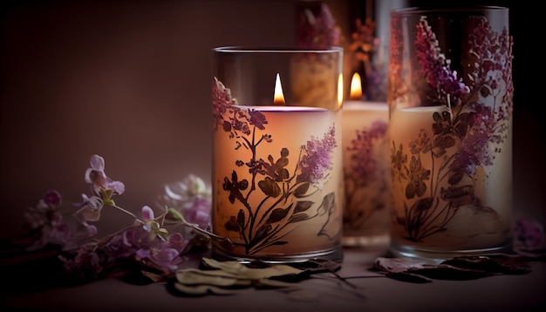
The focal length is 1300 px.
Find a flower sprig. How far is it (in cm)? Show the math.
Position in the image: (129, 240)
Opposite edges: (31, 231), (208, 222)
Size in the image = sqrt((208 - 31)**2 + (231 - 222)**2) = 177 px
Physical size ~ 10.7 cm
Distance from the camera = focal length * physical size / size in the image = 1300 * 10.7 / 177 = 78.6 cm
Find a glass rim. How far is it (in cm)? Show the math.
Position in the image: (276, 49)
Opposite edges: (212, 49), (343, 49)
Size in the image = 343 - 212 = 131 px
Physical size ~ 8.0 cm
Distance from the camera = focal length * physical size / size in the image = 1300 * 8.0 / 131 = 79.4 cm
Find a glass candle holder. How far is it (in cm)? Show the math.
Position in the image: (450, 131)
Opposite edges: (450, 9), (450, 256)
Size in the image = 256 - 9 = 247 px
Physical size ~ 15.1 cm
Distance from the camera = focal length * physical size / size in the image = 1300 * 15.1 / 247 = 79.5 cm
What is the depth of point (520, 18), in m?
0.980
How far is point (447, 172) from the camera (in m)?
0.788
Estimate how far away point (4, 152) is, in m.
1.026
